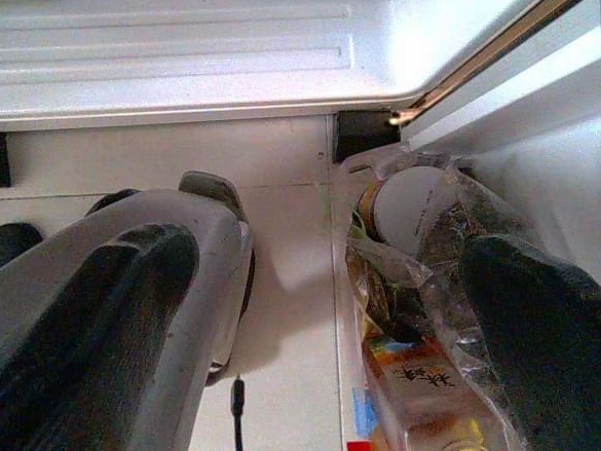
The distance from the camera to the spot at [416, 17] is 37 centimeters.
The 3D distance between the spot at [416, 17] and the spot at [271, 393] comes to 50 centimeters.
The straight-line distance between the spot at [535, 273] and the spot at [534, 424] is 3 centimeters.
From the viewpoint of this photo, the spot at [241, 49] is 42 centimeters away.
The depth of the spot at [534, 424] is 8 centimeters.
The spot at [325, 183] sits 57 centimeters from the camera.
Relative to the camera, the spot at [273, 225] sits at a depth of 58 centimeters.
